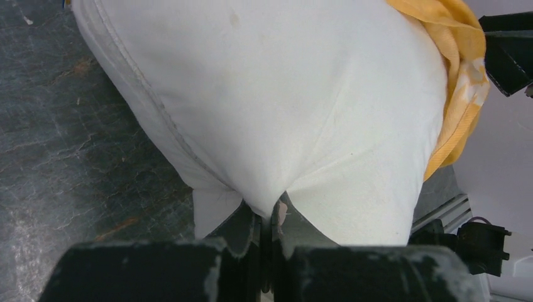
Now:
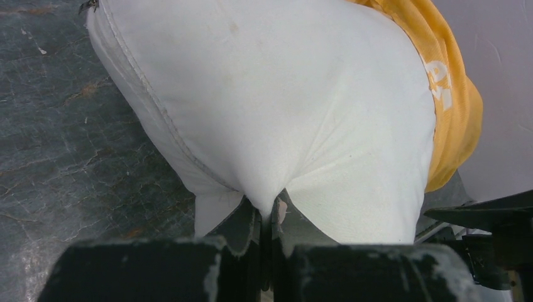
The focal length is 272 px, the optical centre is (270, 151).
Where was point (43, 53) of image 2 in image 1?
[29, 23]
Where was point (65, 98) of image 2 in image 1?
[55, 76]
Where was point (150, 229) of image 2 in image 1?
[146, 218]
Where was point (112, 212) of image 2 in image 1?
[106, 200]
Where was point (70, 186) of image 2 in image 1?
[61, 172]
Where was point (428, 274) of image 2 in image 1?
on the gripper
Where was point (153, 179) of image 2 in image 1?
[149, 166]
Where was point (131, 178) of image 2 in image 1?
[126, 165]
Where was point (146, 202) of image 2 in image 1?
[142, 190]
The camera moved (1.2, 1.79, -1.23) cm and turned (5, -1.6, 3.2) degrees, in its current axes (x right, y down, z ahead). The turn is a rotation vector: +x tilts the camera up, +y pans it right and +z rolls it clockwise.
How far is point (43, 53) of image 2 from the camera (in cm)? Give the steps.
Match in image 1: (29, 23)
Lens distortion: small
Without the rotation = (29, 23) rotated by (-5, 1.6, -3.2) degrees = (44, 66)
Disparity in y = 66 - 53 = 13 px
Pixels from centre = 66 - 151 = -85 px
Depth = (focal length * move down - pixels from centre * move ahead) / disparity = (272 * 1.79 - (-85) * (-1.23)) / 13 = (486.88 - 104.55) / 13 = 382.33 / 13 = 29.4 cm
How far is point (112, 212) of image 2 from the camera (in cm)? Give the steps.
Match in image 1: (106, 200)
Lens distortion: small
Without the rotation = (106, 200) rotated by (-5, 1.6, -3.2) degrees = (117, 233)
Disparity in y = 233 - 212 = 21 px
Pixels from centre = 233 - 151 = 82 px
Depth = (focal length * move down - pixels from centre * move ahead) / disparity = (272 * 1.79 - 82 * (-1.23)) / 21 = (486.88 - (-100.86)) / 21 = 587.74 / 21 = 28.0 cm
